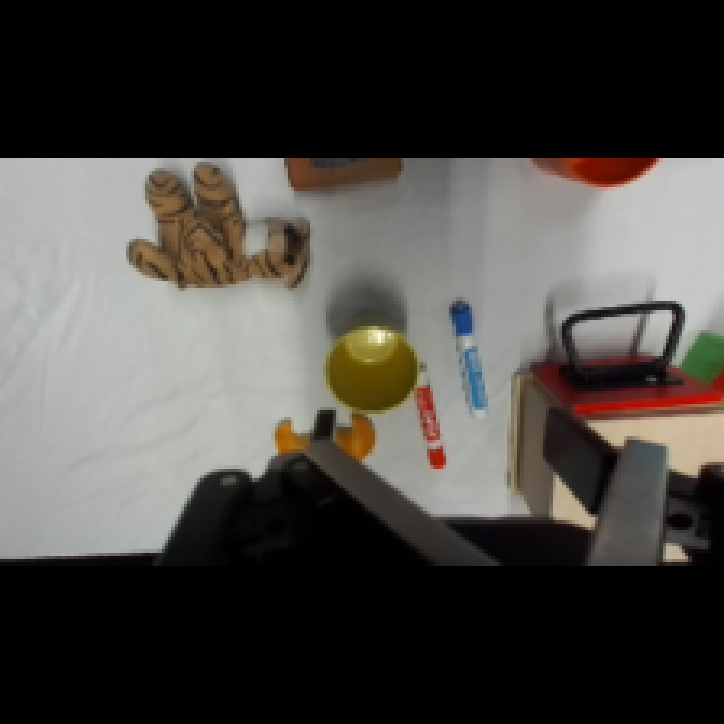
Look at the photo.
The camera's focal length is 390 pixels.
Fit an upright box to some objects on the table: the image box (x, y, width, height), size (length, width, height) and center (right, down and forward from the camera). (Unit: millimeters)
1. tiger plush toy: [129, 165, 181, 123], [124, 89, 74], [-106, -107, 314] mm

